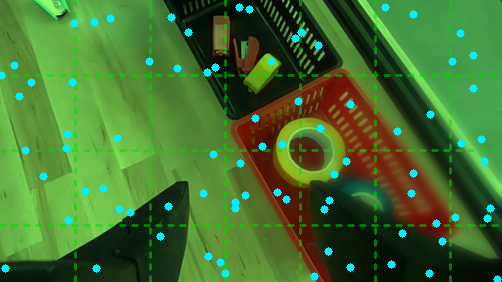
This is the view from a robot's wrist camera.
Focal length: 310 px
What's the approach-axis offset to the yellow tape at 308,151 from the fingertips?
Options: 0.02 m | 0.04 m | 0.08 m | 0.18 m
0.18 m
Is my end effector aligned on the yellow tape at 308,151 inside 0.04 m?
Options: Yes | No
No
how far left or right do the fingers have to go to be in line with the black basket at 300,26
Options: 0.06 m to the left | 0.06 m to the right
0.06 m to the right
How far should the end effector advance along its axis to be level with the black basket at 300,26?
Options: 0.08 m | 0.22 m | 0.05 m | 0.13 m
0.22 m
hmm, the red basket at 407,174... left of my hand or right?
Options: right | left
right
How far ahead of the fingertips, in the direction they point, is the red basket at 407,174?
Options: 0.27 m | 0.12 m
0.12 m
